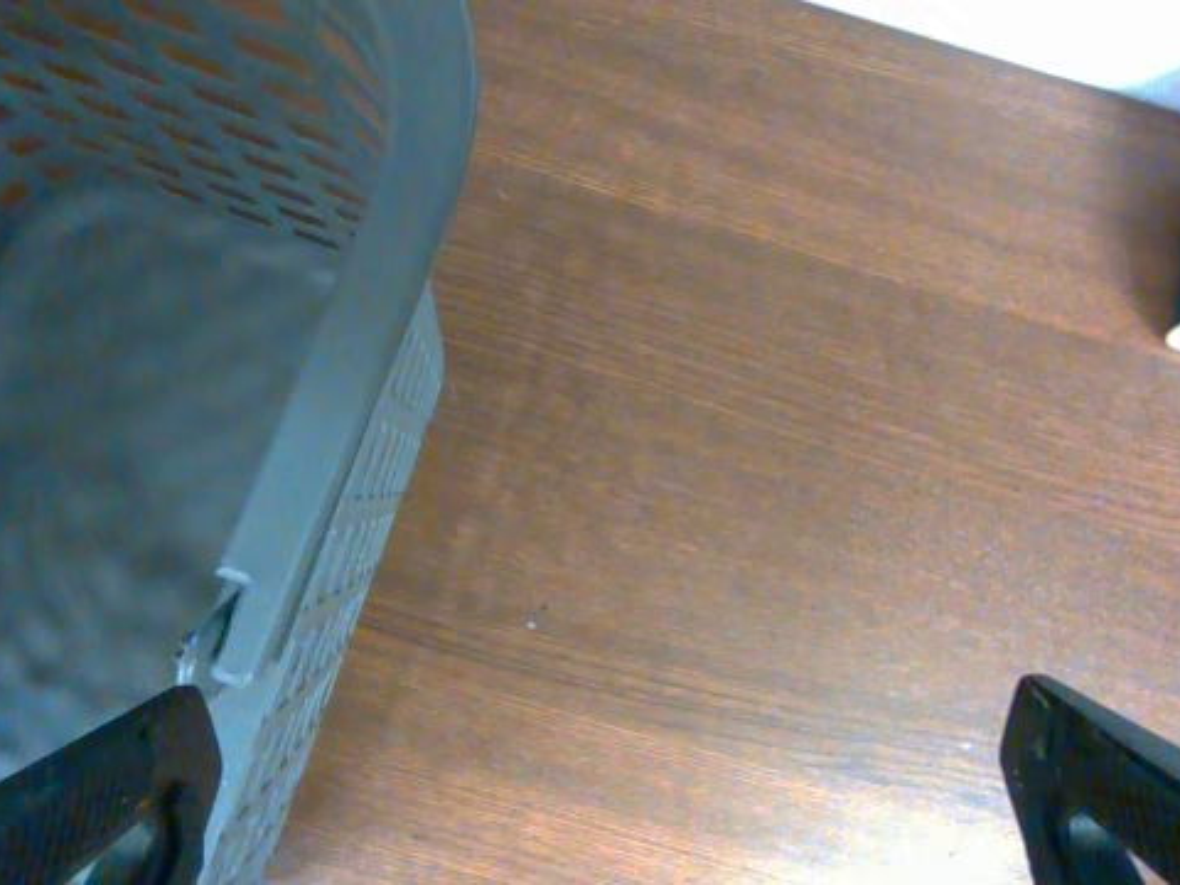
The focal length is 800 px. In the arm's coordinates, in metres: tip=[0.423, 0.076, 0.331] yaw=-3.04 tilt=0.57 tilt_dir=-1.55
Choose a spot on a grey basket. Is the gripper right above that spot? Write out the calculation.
Grey basket: at (148, 175)
Where the gripper would land: (585, 576)
Gap right in the image ≈ -0.221 m
Gap up in the image ≈ 0.198 m
Image right, in the arm's axes = (cos(yaw), sin(yaw)) = (cos(-3.04), sin(-3.04)) = (-0.995, -0.101)
Image up, in the arm's axes = (-sin(yaw), cos(yaw)) = (0.101, -0.995)
Move = gap right × image right + gap up × image up = -0.221 × (-0.995, -0.101) + 0.198 × (0.101, -0.995) = (0.240, -0.175) m
New position = tip + move = (0.423, 0.076) + (0.240, -0.175) = (0.663, -0.099) m
Distance to move = √(0.240² + (-0.175)²) = 0.297 m
Lined up (within 0.02 m)? 0.297 ≥ 0.02, so no
